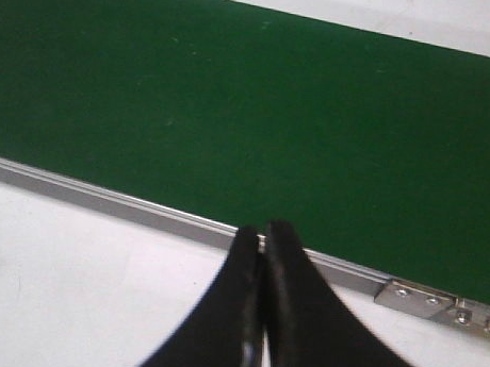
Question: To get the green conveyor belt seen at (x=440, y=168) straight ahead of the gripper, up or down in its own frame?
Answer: Down.

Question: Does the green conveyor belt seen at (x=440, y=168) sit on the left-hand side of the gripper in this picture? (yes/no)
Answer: No.

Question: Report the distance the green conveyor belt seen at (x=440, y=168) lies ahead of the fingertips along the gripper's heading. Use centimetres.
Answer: 16.0 centimetres.

